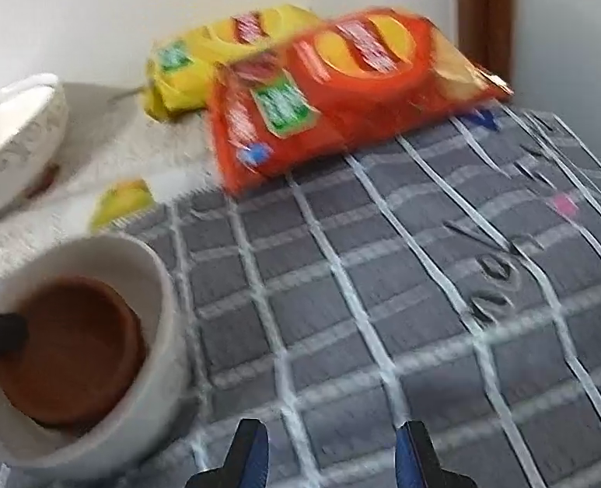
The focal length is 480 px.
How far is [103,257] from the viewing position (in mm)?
229

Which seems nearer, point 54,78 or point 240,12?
point 54,78

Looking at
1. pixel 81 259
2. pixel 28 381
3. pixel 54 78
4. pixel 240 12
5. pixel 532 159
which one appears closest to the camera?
pixel 28 381

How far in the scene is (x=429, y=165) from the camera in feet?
0.998

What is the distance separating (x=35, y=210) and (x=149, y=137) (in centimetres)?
11.7

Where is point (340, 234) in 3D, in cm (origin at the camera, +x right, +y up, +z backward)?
(2.3, 0.6, -27.0)

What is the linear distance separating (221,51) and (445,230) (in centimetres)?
25.8

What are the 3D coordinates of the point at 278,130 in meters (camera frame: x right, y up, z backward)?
(-0.014, 0.070, -0.290)

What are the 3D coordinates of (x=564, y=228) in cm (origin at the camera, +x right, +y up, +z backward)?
(13.7, 1.2, -22.5)

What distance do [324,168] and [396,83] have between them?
2.92 inches

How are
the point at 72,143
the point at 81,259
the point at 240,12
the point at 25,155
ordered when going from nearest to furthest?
the point at 81,259 < the point at 25,155 < the point at 72,143 < the point at 240,12

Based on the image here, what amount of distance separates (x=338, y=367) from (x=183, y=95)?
0.934ft

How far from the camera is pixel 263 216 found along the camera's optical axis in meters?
0.297

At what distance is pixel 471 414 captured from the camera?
0.183 meters

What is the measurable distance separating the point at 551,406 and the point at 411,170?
0.576 ft

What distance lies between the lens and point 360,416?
0.605 feet

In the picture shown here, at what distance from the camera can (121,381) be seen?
181mm

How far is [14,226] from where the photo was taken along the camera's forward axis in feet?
1.143

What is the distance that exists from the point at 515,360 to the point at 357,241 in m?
0.108

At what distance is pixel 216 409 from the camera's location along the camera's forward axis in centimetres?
20.3

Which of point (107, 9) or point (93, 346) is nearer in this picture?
point (93, 346)

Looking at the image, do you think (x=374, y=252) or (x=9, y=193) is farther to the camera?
(x=9, y=193)

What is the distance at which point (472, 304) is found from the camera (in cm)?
20.4
